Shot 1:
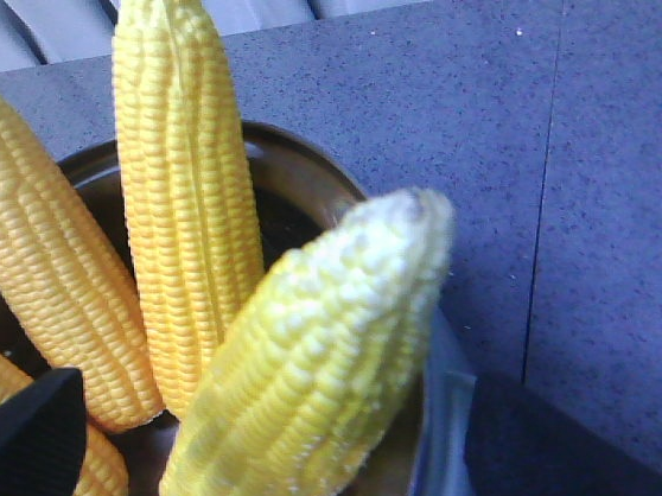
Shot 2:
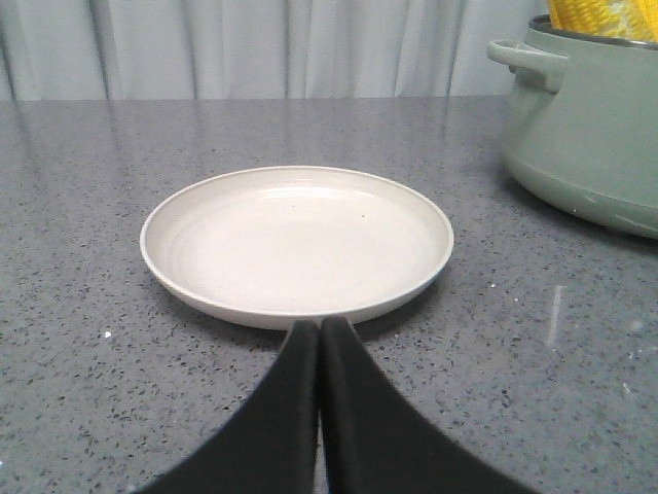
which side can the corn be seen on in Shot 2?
right
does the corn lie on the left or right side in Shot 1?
left
